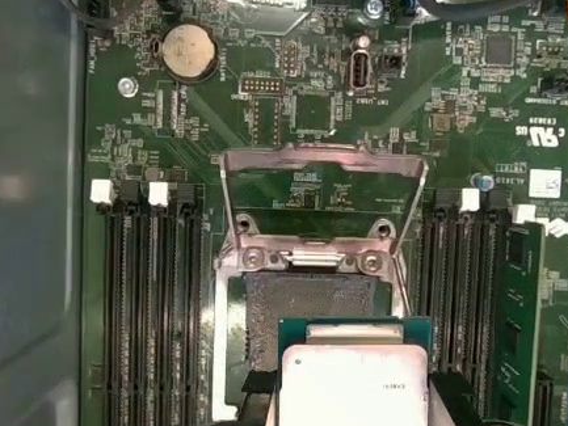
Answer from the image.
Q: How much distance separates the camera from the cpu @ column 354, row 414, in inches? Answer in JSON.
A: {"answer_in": 5.7}
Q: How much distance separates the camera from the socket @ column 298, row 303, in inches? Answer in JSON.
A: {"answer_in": 8.2}
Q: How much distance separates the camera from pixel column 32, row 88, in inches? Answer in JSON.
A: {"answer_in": 6.8}
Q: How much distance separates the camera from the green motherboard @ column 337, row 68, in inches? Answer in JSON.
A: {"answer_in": 8.1}
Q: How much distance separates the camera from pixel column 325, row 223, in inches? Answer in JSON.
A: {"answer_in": 8.3}
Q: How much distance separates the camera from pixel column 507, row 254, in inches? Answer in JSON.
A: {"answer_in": 7.9}
